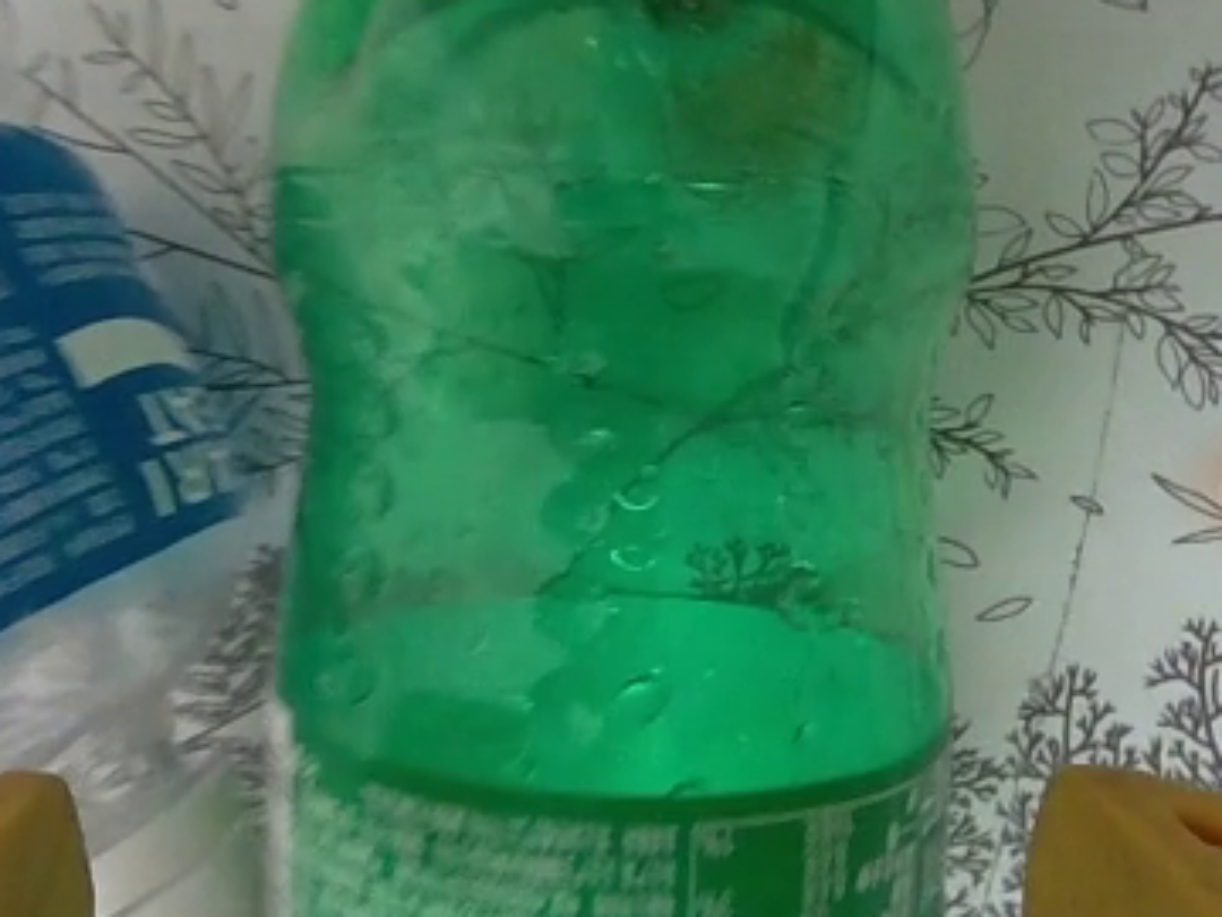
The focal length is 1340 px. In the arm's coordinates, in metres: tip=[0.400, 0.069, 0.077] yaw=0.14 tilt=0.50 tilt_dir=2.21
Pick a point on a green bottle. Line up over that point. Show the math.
Green bottle: pixel (616, 562)
Going straight down, the gripper lands at: (567, 827)
Error right in the picture ≈ 0.004 m
Error up in the picture ≈ 0.019 m
Picture right, in the arm's axes = (cos(yaw), sin(yaw)) = (cos(0.14), sin(0.14)) = (0.990, 0.140)
Picture up, in the arm's axes = (-sin(yaw), cos(yaw)) = (-0.140, 0.990)
Move = error right × picture right + error up × picture up = 0.004 × (0.990, 0.140) + 0.019 × (-0.140, 0.990) = (0.001, 0.019) m
Goal = tip + move = (0.400, 0.069) + (0.001, 0.019) = (0.401, 0.088) m
Length of the move = √(0.001² + 0.019²) = 0.019 m
Lined up already (within 0.02 m)? 0.019 < 0.02, so yes
